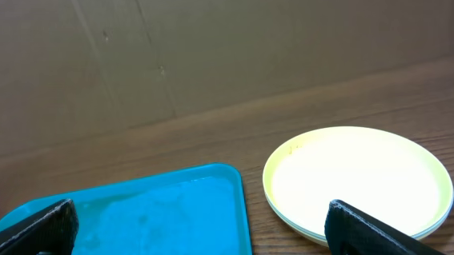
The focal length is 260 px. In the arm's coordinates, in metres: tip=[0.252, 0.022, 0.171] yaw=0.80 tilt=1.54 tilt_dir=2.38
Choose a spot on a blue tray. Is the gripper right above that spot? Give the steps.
Blue tray: at (167, 217)
Spot straight below the gripper: below the image
Offset right in the image: about -0.099 m
Offset up in the image: about 0.182 m
Image right, in the arm's axes = (cos(yaw), sin(yaw)) = (cos(0.80), sin(0.80)) = (0.697, 0.717)
Image up, in the arm's axes = (-sin(yaw), cos(yaw)) = (-0.717, 0.697)
Move = offset right * image right + offset up * image up = -0.099 * (0.697, 0.717) + 0.182 * (-0.717, 0.697) = (-0.199, 0.056) m
Goal = tip + move = (0.252, 0.022) + (-0.199, 0.056) = (0.053, 0.078) m
Length of the move = sqrt((-0.199)^2 + 0.056^2) = 0.207 m
Lined up (within 0.02 m)? 0.207 >= 0.02, so no
